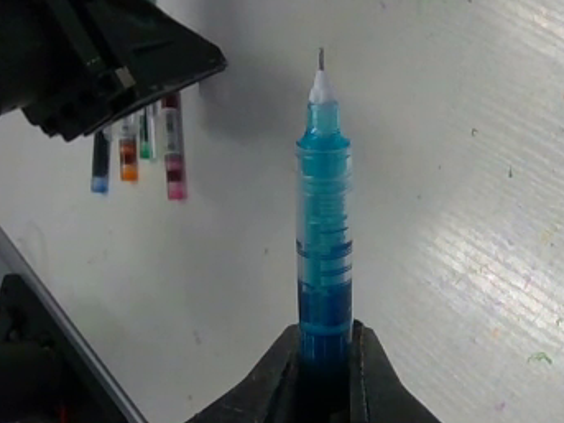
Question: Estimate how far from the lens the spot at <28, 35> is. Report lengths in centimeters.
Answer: 31.0 centimeters.

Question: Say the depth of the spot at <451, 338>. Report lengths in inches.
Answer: 11.4 inches.

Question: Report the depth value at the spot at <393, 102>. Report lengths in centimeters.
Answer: 31.7 centimeters.

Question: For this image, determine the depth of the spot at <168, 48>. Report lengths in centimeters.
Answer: 36.3 centimeters.

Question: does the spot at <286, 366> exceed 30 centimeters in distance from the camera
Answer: Nope.

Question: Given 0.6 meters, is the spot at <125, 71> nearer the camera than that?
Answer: Yep.

